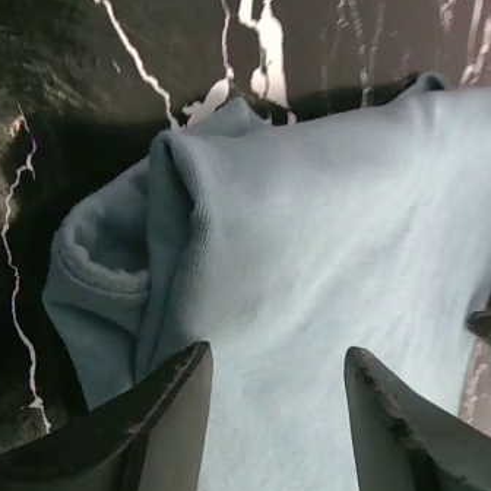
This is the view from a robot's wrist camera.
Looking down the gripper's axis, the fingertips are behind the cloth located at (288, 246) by 2.4 cm.
